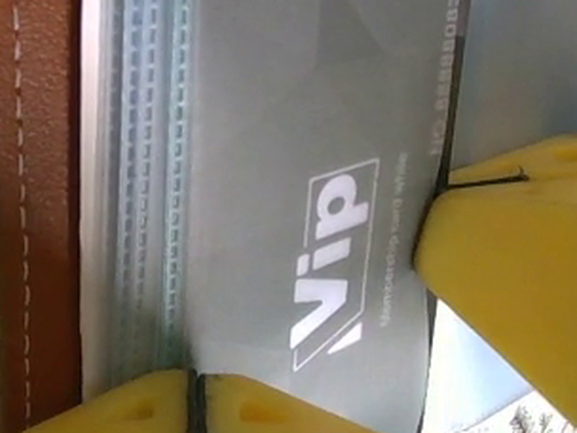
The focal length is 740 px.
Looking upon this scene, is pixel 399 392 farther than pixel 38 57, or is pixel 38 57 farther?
pixel 399 392

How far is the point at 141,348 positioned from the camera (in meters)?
0.09

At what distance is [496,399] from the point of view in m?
0.17

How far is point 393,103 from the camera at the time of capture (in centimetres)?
11.0

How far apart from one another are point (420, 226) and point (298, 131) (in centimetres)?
3.8

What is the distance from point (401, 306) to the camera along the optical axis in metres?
0.13

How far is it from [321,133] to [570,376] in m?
0.05

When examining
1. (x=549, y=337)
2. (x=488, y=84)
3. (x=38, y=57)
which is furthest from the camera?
(x=488, y=84)

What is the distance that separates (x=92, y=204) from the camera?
0.08 meters

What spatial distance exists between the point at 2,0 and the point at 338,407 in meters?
0.08

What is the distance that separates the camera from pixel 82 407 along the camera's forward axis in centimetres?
8.1

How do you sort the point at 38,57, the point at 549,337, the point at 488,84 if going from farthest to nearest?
the point at 488,84 > the point at 549,337 > the point at 38,57

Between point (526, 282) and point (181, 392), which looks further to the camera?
point (526, 282)

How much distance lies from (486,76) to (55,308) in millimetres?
84

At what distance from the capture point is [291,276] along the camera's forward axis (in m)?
0.10

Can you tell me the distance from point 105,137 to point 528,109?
9.5 cm

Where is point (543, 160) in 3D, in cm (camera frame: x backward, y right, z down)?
(-13.4, 4.3, -1.0)

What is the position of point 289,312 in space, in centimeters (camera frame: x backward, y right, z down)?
(-10.5, 0.0, 1.3)

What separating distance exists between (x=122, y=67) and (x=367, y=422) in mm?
78

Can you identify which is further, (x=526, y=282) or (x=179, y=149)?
(x=526, y=282)

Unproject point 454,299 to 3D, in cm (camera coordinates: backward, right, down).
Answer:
(-12.2, 2.5, 1.3)

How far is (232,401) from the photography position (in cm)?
8.4

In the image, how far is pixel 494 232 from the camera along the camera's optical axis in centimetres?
11.5
